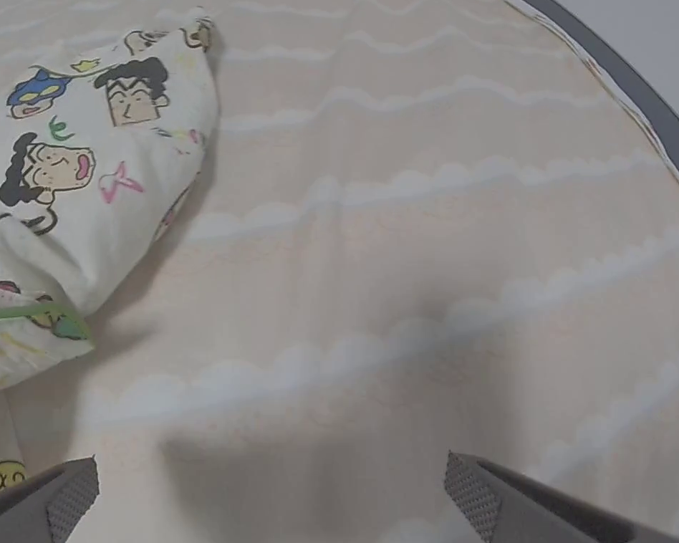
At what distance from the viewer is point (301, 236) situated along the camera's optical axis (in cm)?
17.4

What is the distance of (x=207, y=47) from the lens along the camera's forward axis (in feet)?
0.724

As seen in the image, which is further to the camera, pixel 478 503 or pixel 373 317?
pixel 373 317

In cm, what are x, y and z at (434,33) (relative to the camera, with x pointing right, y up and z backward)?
(9.5, 21.7, -31.1)

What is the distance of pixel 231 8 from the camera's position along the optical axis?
0.920ft

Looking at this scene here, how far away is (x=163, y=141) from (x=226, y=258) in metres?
0.078

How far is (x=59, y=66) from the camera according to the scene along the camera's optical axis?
19.7cm

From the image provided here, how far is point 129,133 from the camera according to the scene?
17.2cm

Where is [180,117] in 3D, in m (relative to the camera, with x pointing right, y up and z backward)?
(-0.087, 0.088, -0.187)

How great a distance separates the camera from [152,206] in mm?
153

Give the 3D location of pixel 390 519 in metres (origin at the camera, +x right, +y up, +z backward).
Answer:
(0.022, -0.092, -0.124)

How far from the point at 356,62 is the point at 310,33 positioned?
0.058 meters

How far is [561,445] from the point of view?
0.505 ft

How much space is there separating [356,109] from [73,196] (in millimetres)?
175

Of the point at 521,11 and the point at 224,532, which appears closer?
the point at 224,532

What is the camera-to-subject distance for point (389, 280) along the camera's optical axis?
173 millimetres

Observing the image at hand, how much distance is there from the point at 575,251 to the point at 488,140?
89 millimetres

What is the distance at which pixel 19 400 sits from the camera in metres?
0.107

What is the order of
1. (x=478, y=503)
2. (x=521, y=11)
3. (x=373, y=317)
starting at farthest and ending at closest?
(x=521, y=11) > (x=373, y=317) > (x=478, y=503)

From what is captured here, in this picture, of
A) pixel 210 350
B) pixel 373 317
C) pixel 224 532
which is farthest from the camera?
pixel 373 317

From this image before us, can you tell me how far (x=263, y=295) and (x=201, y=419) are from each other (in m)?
0.057

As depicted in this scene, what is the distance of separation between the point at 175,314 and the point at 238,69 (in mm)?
187

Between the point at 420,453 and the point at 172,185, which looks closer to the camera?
the point at 420,453
